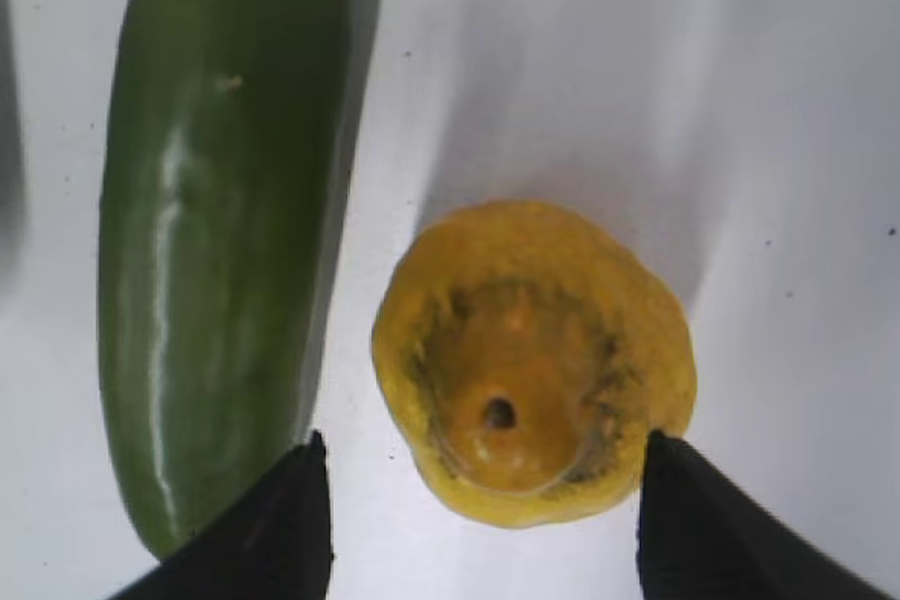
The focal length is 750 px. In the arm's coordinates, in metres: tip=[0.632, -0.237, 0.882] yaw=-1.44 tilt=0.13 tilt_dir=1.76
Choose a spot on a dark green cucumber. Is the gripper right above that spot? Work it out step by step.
Dark green cucumber: at (229, 90)
Where the gripper would land: (483, 494)
Offset right in the image ≈ -0.052 m
Offset up in the image ≈ 0.056 m
Image right, in the arm's axes = (cos(yaw), sin(yaw)) = (cos(-1.44), sin(-1.44)) = (0.130, -0.991)
Image up, in the arm's axes = (-sin(yaw), cos(yaw)) = (0.991, 0.130)
Move = offset right × image right + offset up × image up = -0.052 × (0.130, -0.991) + 0.056 × (0.991, 0.130) = (0.049, 0.059) m
Goal = tip + move = (0.632, -0.237) + (0.049, 0.059) = (0.681, -0.178) m
Distance to move = √(0.049² + 0.059²) = 0.077 m
Lined up (within 0.02 m)? 0.077 ≥ 0.02, so no
